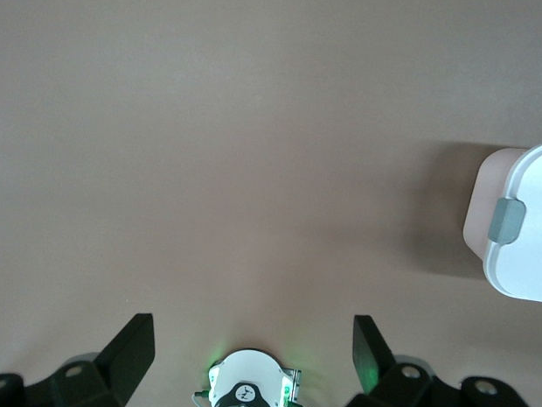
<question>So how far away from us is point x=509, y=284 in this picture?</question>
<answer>49.4 centimetres</answer>
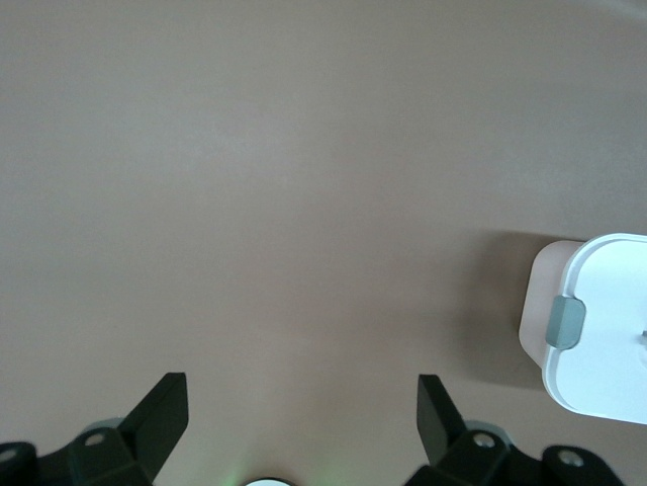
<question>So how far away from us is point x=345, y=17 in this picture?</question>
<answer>58.3 centimetres</answer>
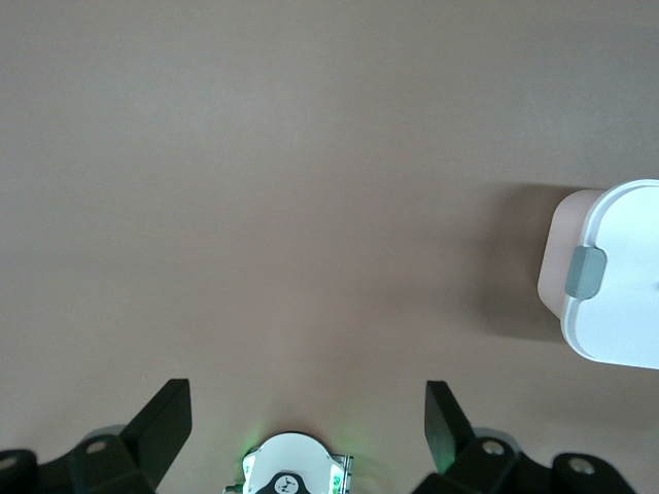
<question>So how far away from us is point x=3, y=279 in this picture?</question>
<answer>67.6 centimetres</answer>
